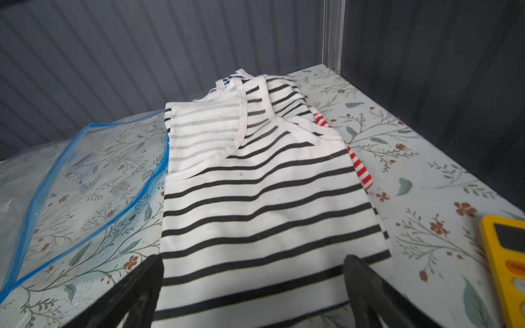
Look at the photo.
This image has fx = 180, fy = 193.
### Distance the end effector must still advance to draw level with the black-and-white striped garment at (268, 212)? Reply in plain English.
The fingertips would draw level with the black-and-white striped garment at (268, 212) after a forward move of 5.8cm.

### How far does the black-and-white striped garment at (268, 212) sit to either side of the jaws? Reply in plain English.
The left/right displacement of the black-and-white striped garment at (268, 212) relative to the tool tip is 1.1cm to the right.

